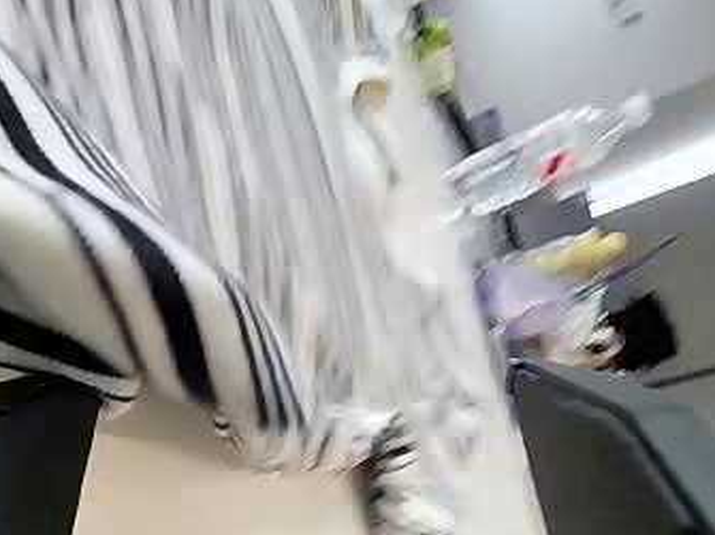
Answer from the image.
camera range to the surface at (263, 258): 22.1 cm
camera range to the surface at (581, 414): 7.6 cm
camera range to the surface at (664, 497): 6.2 cm
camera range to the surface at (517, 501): 48.8 cm
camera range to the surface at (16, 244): 7.2 cm
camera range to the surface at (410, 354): 36.6 cm
